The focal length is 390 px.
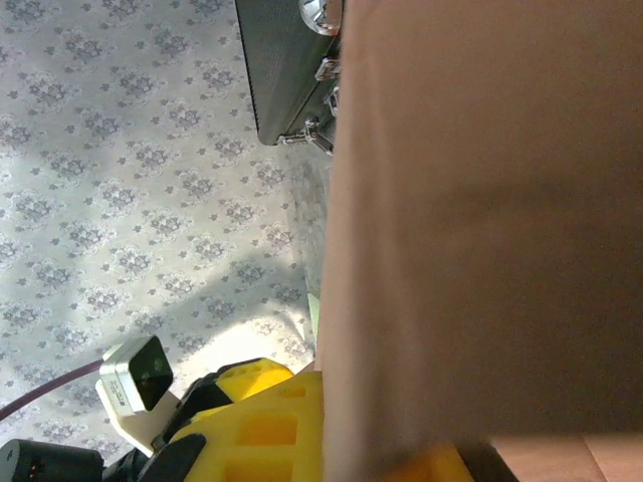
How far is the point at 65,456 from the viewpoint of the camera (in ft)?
0.908

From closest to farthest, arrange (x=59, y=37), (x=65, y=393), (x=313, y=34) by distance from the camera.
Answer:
(x=313, y=34)
(x=59, y=37)
(x=65, y=393)

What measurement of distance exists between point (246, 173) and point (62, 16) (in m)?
0.356

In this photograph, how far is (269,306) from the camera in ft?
2.500

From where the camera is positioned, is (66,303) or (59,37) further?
(66,303)

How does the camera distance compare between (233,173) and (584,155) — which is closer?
(584,155)

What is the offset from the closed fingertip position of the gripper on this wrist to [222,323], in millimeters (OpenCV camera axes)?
(-192, 121, 651)

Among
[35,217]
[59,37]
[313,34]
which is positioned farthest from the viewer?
[35,217]

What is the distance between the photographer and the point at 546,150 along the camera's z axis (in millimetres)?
93

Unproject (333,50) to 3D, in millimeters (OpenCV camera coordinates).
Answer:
(5, -94, 193)

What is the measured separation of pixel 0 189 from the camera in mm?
613

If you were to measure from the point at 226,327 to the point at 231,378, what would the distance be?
0.463 metres

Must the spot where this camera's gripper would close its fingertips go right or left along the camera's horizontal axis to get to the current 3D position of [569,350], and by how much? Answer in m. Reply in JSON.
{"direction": "right", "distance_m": 0.046}

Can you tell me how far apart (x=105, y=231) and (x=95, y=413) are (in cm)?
32.8

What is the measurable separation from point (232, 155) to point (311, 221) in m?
0.223

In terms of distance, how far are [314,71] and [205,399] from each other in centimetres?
25.0

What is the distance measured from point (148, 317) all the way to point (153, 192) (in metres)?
0.228

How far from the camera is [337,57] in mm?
201

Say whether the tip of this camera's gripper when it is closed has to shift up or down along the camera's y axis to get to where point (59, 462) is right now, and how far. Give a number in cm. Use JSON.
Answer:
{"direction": "down", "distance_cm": 11.9}

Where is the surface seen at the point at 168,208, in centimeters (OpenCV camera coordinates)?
(-26.9, -5.8, 68.0)

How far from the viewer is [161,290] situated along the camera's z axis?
70.5cm

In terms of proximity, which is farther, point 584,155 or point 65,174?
point 65,174

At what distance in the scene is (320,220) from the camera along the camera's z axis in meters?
0.510

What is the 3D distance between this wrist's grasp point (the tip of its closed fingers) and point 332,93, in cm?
21.3

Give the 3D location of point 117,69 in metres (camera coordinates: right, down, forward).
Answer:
(-0.328, -0.274, 0.620)

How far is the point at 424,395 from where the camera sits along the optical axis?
7.2cm

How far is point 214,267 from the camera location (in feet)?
2.363
